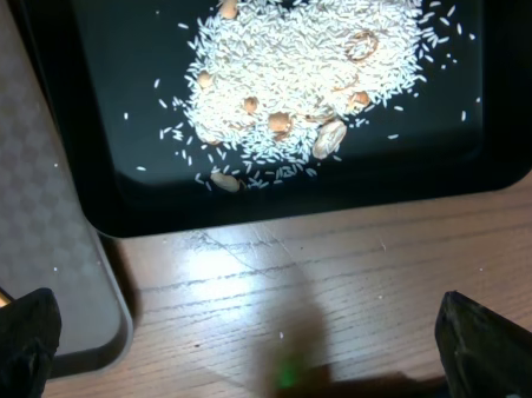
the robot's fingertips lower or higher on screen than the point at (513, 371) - higher
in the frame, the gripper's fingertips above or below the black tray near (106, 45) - below
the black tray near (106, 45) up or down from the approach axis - up
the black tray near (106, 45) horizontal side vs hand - left
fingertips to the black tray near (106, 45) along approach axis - 189 mm
